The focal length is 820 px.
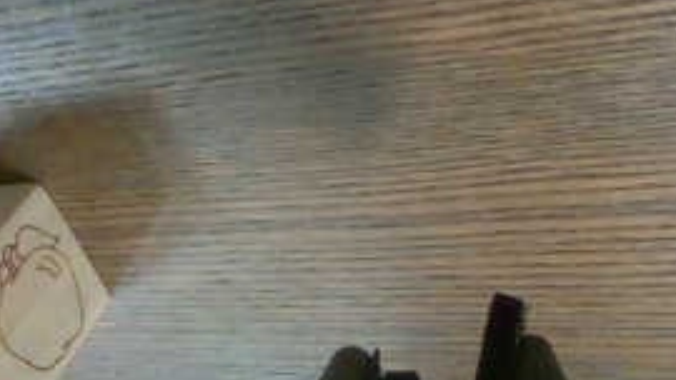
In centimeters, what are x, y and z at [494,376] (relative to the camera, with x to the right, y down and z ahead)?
(1.6, 1.9, 8.3)

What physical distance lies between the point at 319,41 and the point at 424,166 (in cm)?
2.6

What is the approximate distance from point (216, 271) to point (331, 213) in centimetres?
2.9

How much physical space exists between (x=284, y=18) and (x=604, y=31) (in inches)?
1.74

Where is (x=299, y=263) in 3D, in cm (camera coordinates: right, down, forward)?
(-0.6, 1.3, 14.6)

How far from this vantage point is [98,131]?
139mm

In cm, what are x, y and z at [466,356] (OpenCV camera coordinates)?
(2.4, 3.0, 14.9)

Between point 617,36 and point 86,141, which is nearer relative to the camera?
point 617,36

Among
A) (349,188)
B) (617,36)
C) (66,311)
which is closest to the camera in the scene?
(617,36)

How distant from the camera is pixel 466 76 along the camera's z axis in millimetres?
113

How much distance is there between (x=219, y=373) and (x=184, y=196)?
0.155 ft

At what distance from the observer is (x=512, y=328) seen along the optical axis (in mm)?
91

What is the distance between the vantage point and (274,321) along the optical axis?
0.158 m

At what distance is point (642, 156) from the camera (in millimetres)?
113

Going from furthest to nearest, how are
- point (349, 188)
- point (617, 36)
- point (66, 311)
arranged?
point (66, 311) → point (349, 188) → point (617, 36)

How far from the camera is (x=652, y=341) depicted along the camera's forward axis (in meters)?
0.135

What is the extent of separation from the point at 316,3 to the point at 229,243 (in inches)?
2.08

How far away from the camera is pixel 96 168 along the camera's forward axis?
0.476ft

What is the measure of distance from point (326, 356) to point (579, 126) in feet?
0.237

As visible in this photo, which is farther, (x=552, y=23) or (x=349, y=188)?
(x=349, y=188)

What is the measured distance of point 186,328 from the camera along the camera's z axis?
167 millimetres

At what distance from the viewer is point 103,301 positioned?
16.4 cm
